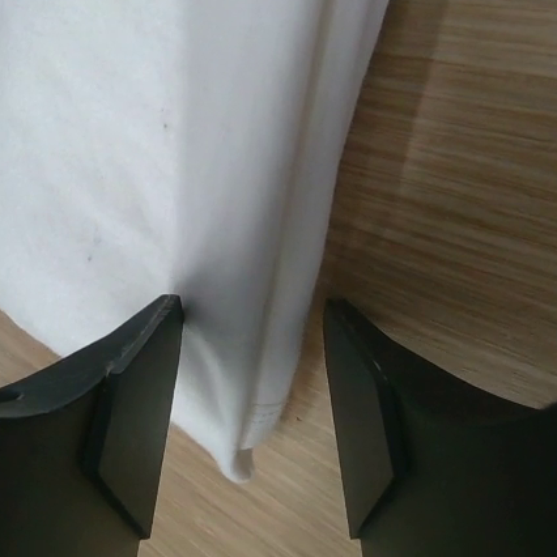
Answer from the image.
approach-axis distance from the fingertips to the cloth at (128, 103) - 5.0 centimetres.
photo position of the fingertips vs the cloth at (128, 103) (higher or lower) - Lower.
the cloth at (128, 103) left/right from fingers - 3.7 centimetres left.
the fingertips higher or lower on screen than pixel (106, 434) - Higher.
